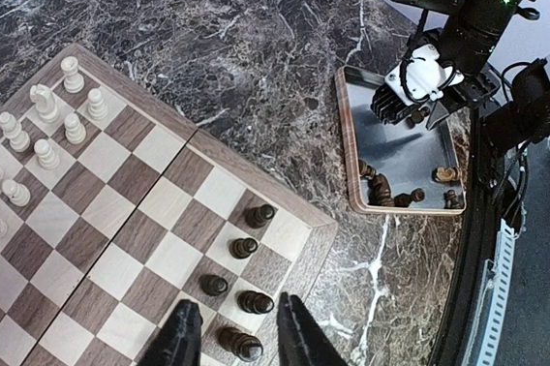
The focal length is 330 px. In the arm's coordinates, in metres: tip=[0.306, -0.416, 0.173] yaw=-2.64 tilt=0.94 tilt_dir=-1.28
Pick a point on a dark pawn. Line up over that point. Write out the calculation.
Dark pawn: at (241, 344)
Going straight down, the gripper lands at: (182, 303)
Offset right in the picture ≈ 0.026 m
Offset up in the picture ≈ -0.023 m
Picture right, in the arm's axes = (cos(yaw), sin(yaw)) = (cos(-2.64), sin(-2.64)) = (-0.877, -0.481)
Picture up, in the arm's axes = (-sin(yaw), cos(yaw)) = (0.481, -0.877)
Move = offset right × picture right + offset up × picture up = 0.026 × (-0.877, -0.481) + (-0.023) × (0.481, -0.877) = (-0.034, 0.008) m
Target = tip + move = (0.306, -0.416) + (-0.034, 0.008) = (0.272, -0.408) m
Length of the move = √((-0.034)² + 0.008²) = 0.035 m
Lined up before moving (within 0.02 m)? 0.035 ≥ 0.02, so no
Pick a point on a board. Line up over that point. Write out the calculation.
Board: at (137, 215)
Going straight down, the gripper lands at: (182, 303)
Offset right in the picture ≈ -0.037 m
Offset up in the picture ≈ 0.060 m
Picture right, in the arm's axes = (cos(yaw), sin(yaw)) = (cos(-2.64), sin(-2.64)) = (-0.877, -0.481)
Picture up, in the arm's axes = (-sin(yaw), cos(yaw)) = (0.481, -0.877)
Move = offset right × picture right + offset up × picture up = -0.037 × (-0.877, -0.481) + 0.060 × (0.481, -0.877) = (0.061, -0.035) m
Target = tip + move = (0.306, -0.416) + (0.061, -0.035) = (0.367, -0.451) m
Length of the move = √(0.061² + (-0.035)²) = 0.070 m
Lined up before moving (within 0.02 m)? 0.070 ≥ 0.02, so no
